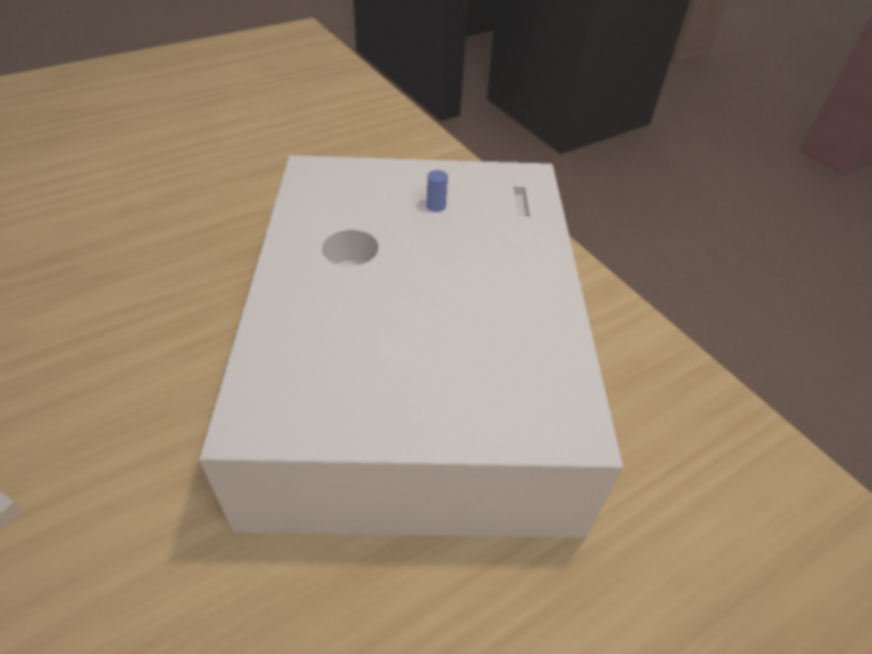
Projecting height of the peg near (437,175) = 19 mm
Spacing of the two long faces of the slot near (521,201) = 7 mm
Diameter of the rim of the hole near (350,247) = 28 mm
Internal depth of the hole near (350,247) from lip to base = 20 mm
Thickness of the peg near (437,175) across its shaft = 11 mm
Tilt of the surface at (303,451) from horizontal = 0 degrees
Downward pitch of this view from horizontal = 47 degrees
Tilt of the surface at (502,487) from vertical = 0 degrees
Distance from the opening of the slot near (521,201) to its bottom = 6 mm
